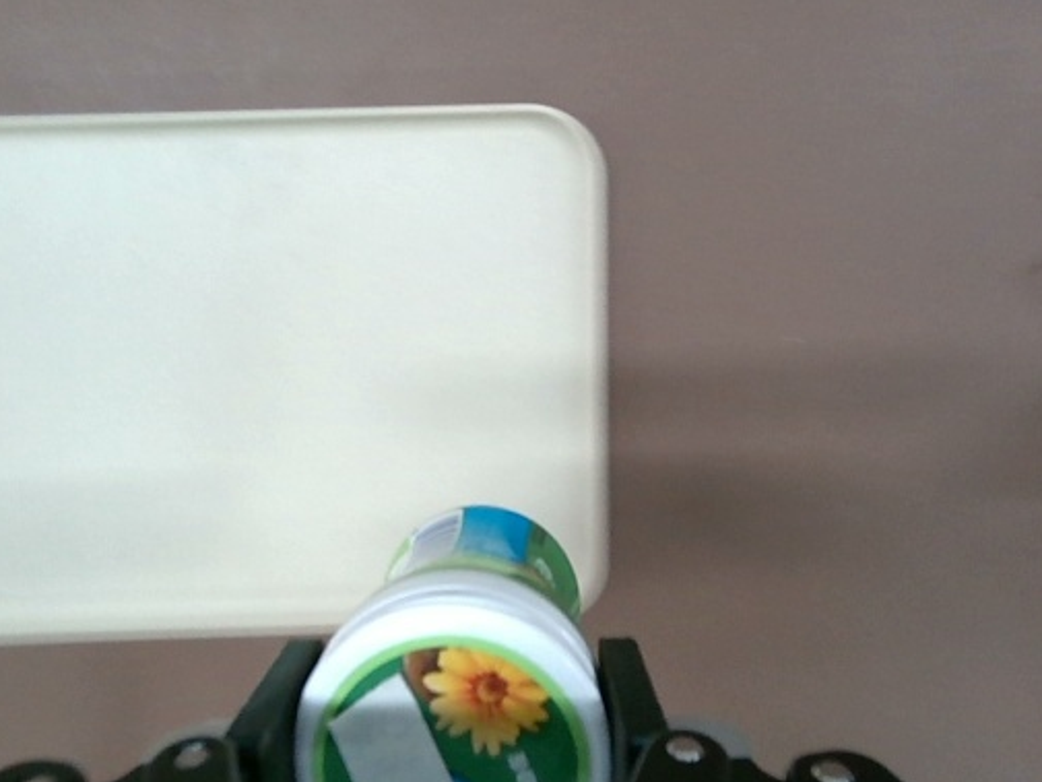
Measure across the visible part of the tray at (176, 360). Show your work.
Real size ~ 27.7 cm
Edges: (220, 114), (231, 632)
Size in pixels = sqrt((231 - 220)**2 + (632 - 114)**2) = 518 px
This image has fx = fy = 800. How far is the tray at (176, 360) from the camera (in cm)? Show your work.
Distance = focal length * real size / size in pixels = 800 * 27.7 / 518 = 42.8 cm
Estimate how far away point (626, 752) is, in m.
0.112
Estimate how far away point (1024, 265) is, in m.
0.413
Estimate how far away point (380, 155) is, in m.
0.389
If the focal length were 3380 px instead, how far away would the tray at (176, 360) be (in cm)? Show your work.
Distance = focal length * real size / size in pixels = 3380 * 27.7 / 518 = 180.7 cm
